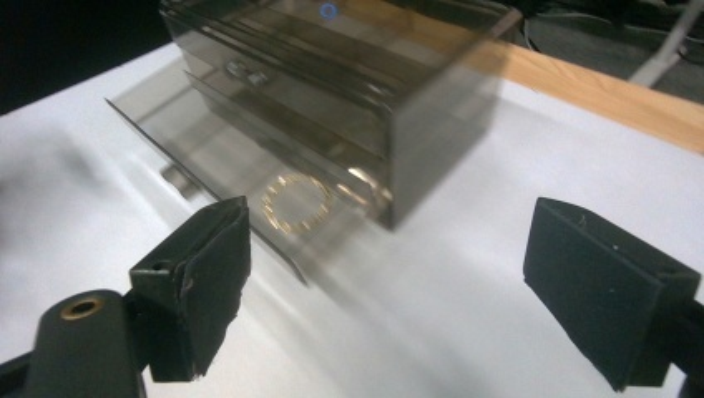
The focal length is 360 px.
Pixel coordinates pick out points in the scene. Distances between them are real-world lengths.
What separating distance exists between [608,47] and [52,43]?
6.078ft

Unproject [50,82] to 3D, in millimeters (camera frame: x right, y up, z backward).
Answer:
(-361, 140, -431)

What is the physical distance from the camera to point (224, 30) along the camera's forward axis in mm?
247

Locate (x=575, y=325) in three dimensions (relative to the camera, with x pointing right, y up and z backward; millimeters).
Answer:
(50, -28, -80)

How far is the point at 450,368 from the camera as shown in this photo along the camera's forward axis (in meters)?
0.196

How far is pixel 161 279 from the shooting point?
6.2 centimetres

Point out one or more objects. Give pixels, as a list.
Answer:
- gold ring (296,204)

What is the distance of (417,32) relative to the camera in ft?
0.928

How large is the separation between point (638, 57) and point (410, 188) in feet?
5.692

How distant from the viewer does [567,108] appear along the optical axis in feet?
1.039

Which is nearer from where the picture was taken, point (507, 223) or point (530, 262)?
point (530, 262)

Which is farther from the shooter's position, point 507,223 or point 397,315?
point 507,223

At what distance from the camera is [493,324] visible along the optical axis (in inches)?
8.22

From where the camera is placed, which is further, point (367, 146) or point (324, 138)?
point (324, 138)

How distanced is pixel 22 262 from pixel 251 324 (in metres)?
0.189

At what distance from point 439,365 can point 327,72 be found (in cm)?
17.3

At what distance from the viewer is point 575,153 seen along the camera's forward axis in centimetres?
28.4

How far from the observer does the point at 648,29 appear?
1.547 meters
